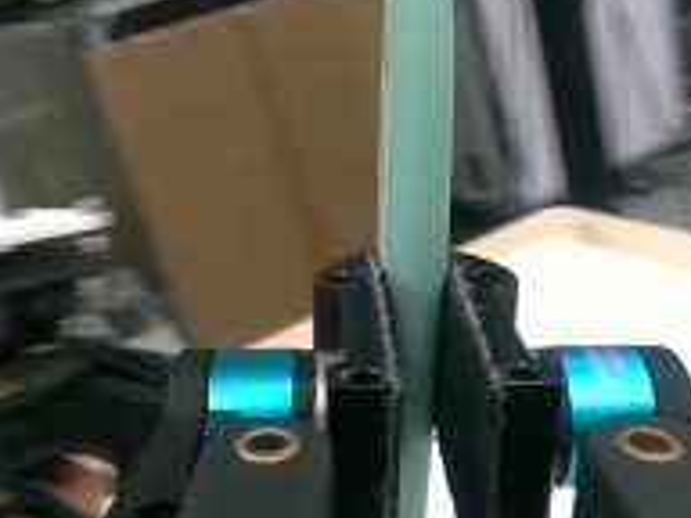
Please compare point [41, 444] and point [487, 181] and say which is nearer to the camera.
Point [41, 444].

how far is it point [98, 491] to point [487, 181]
2.13 m.

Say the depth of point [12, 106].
2.26 m.

